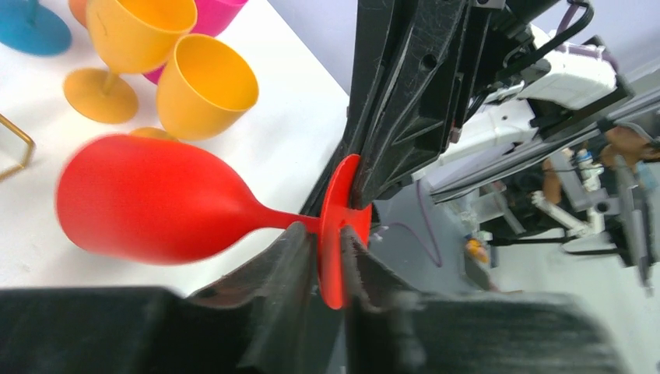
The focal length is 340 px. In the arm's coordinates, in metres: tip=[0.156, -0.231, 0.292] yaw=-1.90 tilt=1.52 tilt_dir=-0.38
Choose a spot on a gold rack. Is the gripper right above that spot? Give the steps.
Gold rack: at (5, 173)
Spot straight below the gripper: (131, 330)
Gap right in the picture ≈ -0.145 m
Gap up in the picture ≈ 0.112 m
Picture right, in the arm's axes = (cos(yaw), sin(yaw)) = (cos(-1.90), sin(-1.90)) = (-0.323, -0.946)
Picture up, in the arm's axes = (-sin(yaw), cos(yaw)) = (0.946, -0.323)
Move = gap right · picture right + gap up · picture up = -0.145 · (-0.323, -0.946) + 0.112 · (0.946, -0.323) = (0.153, 0.101) m
Target = tip + move = (0.156, -0.231) + (0.153, 0.101) = (0.309, -0.130) m
Length of the move = √(0.153² + 0.101²) = 0.183 m
Lined up (within 0.02 m)? 0.183 ≥ 0.02, so no
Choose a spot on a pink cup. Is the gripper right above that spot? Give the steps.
Pink cup: at (209, 22)
Spot straight below the gripper: (131, 330)
Gap right in the picture ≈ -0.054 m (as if seen from straight overhead; perspective puts the point's pixel right of the landing spot)
Gap up in the picture ≈ 0.297 m
Picture right, in the arm's axes = (cos(yaw), sin(yaw)) = (cos(-1.90), sin(-1.90)) = (-0.323, -0.946)
Picture up, in the arm's axes = (-sin(yaw), cos(yaw)) = (0.946, -0.323)
Move = gap right · picture right + gap up · picture up = -0.054 · (-0.323, -0.946) + 0.297 · (0.946, -0.323) = (0.298, -0.045) m
Target = tip + move = (0.156, -0.231) + (0.298, -0.045) = (0.454, -0.276) m
Length of the move = √(0.298² + (-0.045)²) = 0.301 m
Lined up (within 0.02 m)? 0.301 ≥ 0.02, so no
